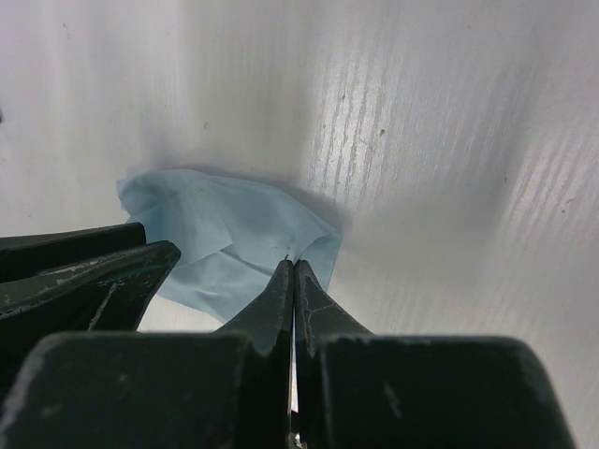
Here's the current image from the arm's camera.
### Which is closer: pixel (23, 139), pixel (246, 396)?
pixel (246, 396)

### Which is closer: pixel (564, 268), pixel (228, 123)?
pixel (564, 268)

### Which is closer: pixel (186, 137), pixel (512, 237)?
pixel (512, 237)

### How far does the camera sit from pixel (410, 213) in centimeters?
14.3 cm

